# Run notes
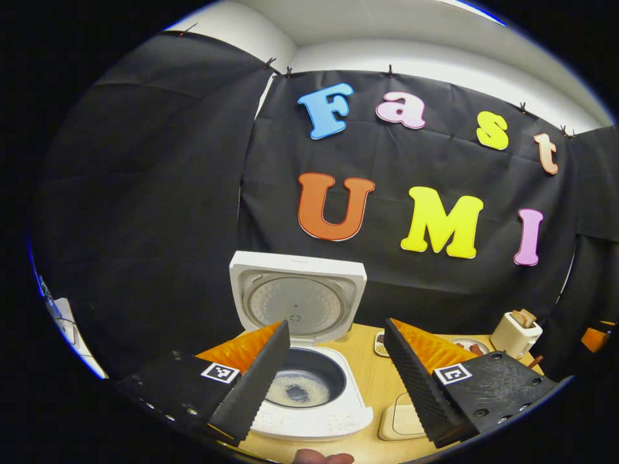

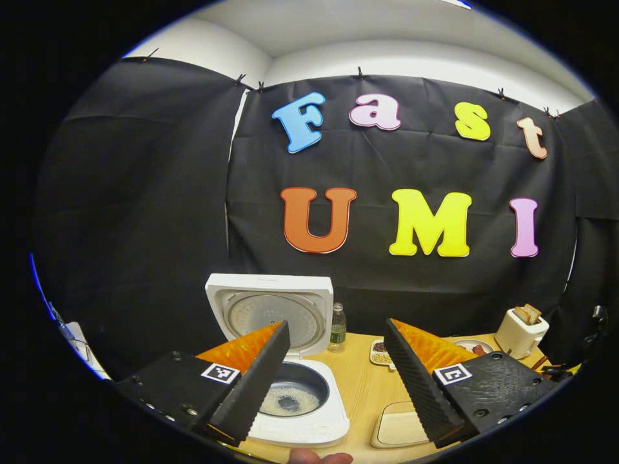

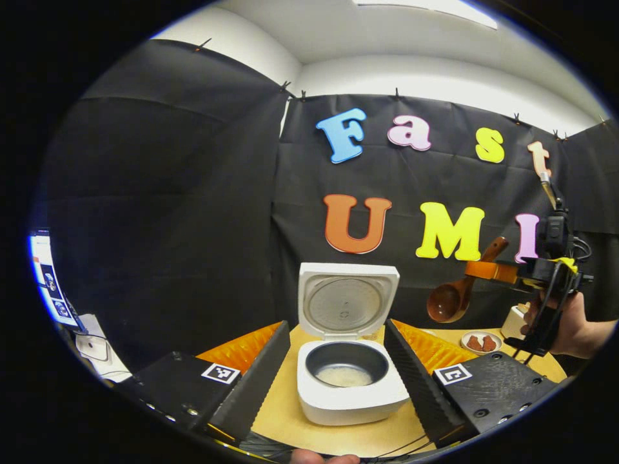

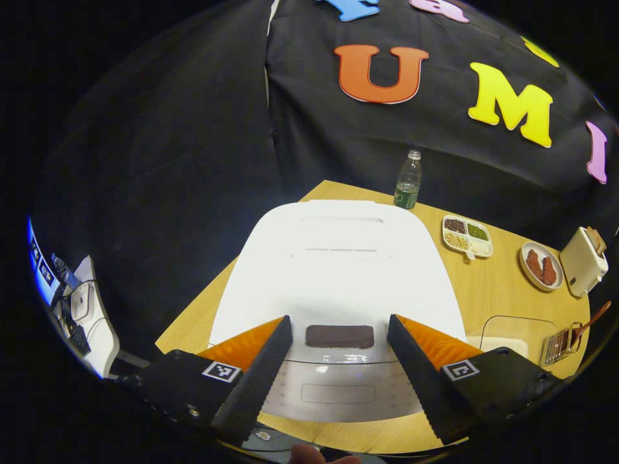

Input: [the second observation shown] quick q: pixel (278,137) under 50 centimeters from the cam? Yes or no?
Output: no
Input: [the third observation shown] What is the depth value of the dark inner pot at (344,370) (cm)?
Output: 43.3 centimeters
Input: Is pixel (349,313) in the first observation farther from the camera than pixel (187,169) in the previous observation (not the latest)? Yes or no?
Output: no
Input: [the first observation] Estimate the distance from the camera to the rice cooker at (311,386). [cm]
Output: 34.1 centimeters
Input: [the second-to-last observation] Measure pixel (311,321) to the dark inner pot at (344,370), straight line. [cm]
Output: 19.6 centimeters
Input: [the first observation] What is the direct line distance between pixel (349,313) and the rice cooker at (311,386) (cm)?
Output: 23.8 centimeters
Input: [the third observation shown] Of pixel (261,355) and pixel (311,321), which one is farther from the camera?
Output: pixel (311,321)
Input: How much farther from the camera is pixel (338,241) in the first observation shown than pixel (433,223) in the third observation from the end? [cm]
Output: 14.4 centimeters
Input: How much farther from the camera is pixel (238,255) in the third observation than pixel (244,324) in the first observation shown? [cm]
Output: 50.5 centimeters
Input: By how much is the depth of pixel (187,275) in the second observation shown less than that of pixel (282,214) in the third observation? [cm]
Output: 27.4 centimeters
